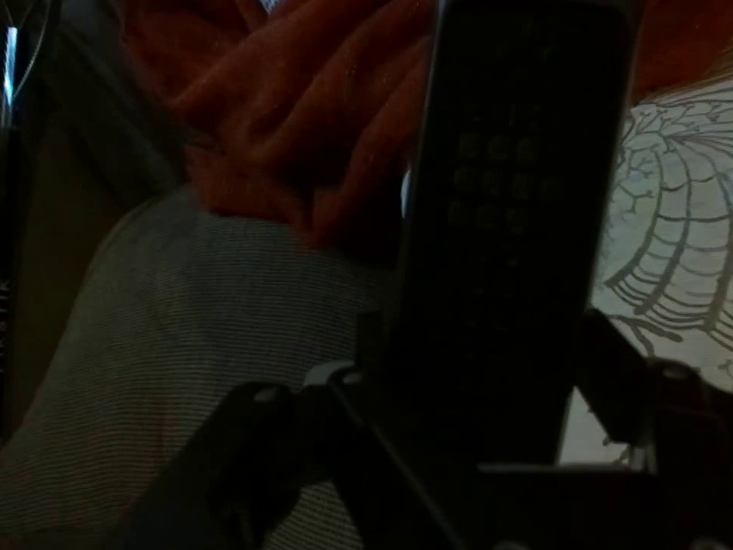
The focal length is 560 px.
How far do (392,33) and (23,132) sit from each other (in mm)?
660

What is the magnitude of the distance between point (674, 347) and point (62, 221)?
0.899m

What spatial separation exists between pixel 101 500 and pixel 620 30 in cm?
62.9

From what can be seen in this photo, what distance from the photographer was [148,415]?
569mm

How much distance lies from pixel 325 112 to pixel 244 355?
249mm

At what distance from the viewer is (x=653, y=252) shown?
0.299m

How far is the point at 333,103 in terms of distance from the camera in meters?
0.479

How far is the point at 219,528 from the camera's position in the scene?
8.5 cm

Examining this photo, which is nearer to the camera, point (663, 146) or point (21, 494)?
point (663, 146)

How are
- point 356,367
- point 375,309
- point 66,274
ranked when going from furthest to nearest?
1. point 66,274
2. point 375,309
3. point 356,367

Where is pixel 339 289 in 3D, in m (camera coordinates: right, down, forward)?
(-0.029, 0.016, 0.596)

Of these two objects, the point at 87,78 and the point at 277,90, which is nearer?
the point at 277,90

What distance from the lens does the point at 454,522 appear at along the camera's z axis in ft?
0.241

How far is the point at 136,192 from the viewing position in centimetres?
92.9

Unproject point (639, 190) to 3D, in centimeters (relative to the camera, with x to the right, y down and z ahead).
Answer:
(15.6, -4.8, 31.7)

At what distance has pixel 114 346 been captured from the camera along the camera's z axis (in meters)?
0.638

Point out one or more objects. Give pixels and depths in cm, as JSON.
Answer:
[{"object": "black stick", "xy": [1, 306], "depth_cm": 85.1}]

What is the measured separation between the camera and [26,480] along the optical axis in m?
0.621
